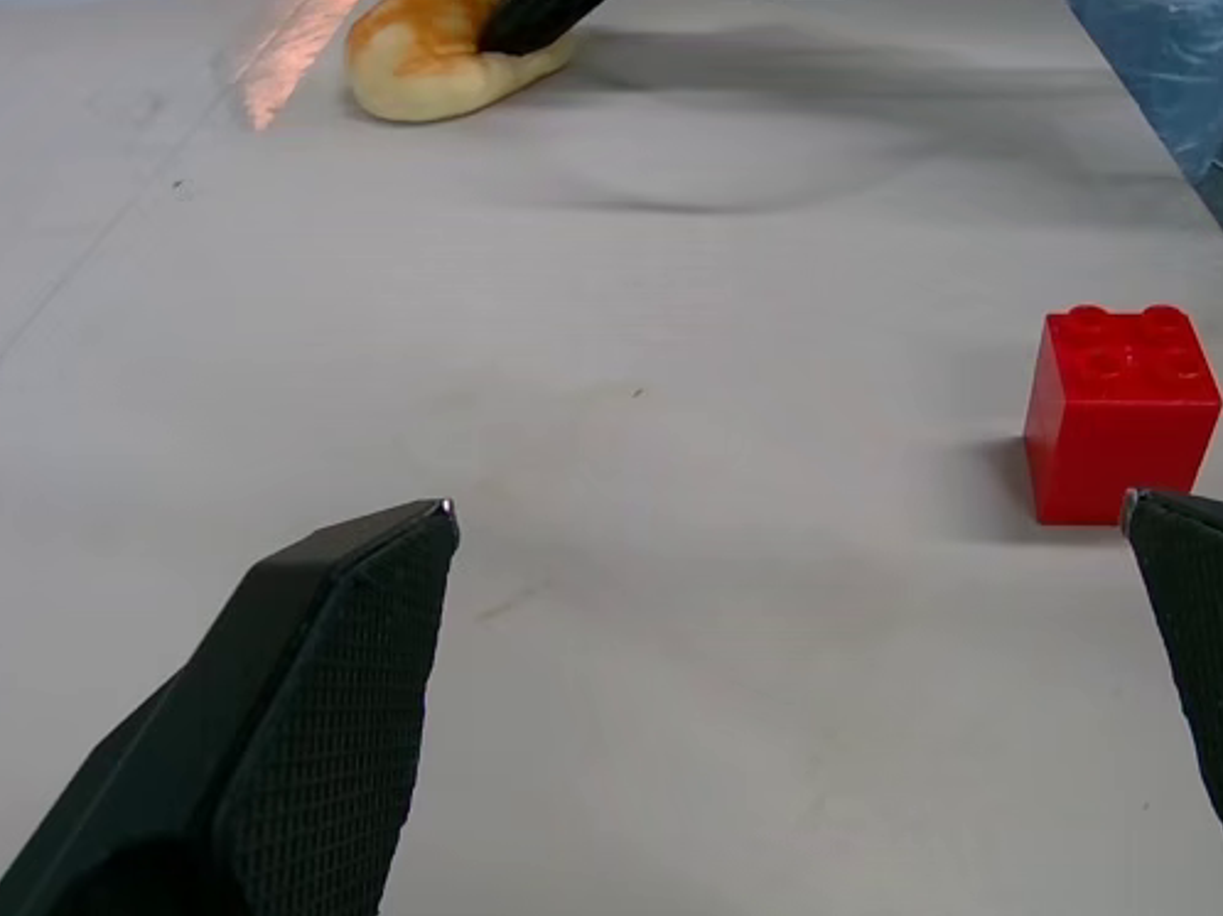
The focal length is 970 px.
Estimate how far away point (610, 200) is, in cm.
32.5
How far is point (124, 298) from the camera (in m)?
0.311
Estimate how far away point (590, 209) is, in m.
0.322
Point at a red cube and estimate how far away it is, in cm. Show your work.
Position in the image: (1125, 403)
Edges: (1030, 416), (1216, 416)
Apparent size = 1216 - 1030 = 186 px
True size ≈ 3.8 cm
Distance from the camera = focal length × true size / apparent size = 970 × 3.8 / 186 = 19.8 cm
